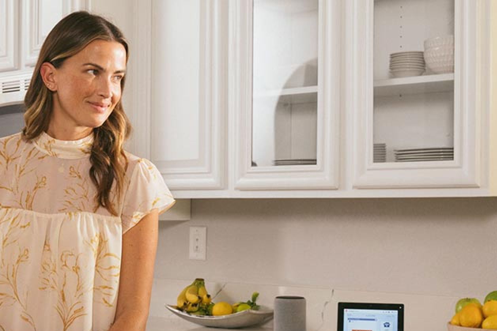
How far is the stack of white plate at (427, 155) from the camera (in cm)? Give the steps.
Edge pixels: (393, 155), (454, 153)
Physical span ≈ 17.6 cm
Span in pixels = √((454 − 393)² + (155 − 153)²) = 61 px
Focal length ≈ 840 px
Distance from the camera = focal length × physical span ÷ span in pixels = 840 × 17.6 ÷ 61 = 242.4 cm
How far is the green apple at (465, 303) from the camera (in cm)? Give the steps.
Edge pixels: (454, 309), (481, 304)
Physical span ≈ 7.8 cm
Span in pixels = √((481 − 454)² + (309 − 304)²) = 27 px
Distance from the camera = focal length × physical span ÷ span in pixels = 840 × 7.8 ÷ 27 = 242.7 cm
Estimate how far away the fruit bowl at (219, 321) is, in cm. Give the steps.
Edge pixels: (171, 313), (273, 314)
Physical span ≈ 35.5 cm
Span in pixels = √((273 − 171)² + (314 − 313)²) = 102 px
Distance from the camera = focal length × physical span ÷ span in pixels = 840 × 35.5 ÷ 102 = 292.4 cm
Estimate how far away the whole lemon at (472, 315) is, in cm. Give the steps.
Edge pixels: (458, 313), (483, 313)
Physical span ≈ 6.7 cm
Span in pixels = 483 − 458 = 25 px
Distance from the camera = focal length × physical span ÷ span in pixels = 840 × 6.7 ÷ 25 = 225.1 cm
